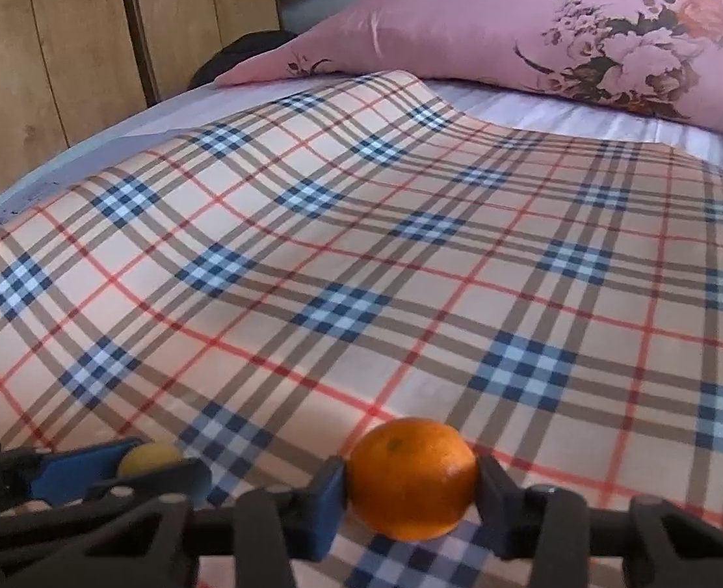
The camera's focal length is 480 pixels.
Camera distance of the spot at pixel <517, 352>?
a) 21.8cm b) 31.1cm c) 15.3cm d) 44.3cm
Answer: a
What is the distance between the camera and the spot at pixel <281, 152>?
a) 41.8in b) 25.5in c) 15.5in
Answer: c
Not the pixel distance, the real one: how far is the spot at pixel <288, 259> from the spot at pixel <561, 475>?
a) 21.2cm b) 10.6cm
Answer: a
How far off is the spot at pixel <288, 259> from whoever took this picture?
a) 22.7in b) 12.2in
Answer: b
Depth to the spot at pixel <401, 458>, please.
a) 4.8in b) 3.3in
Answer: a
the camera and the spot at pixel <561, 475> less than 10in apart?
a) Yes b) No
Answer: a
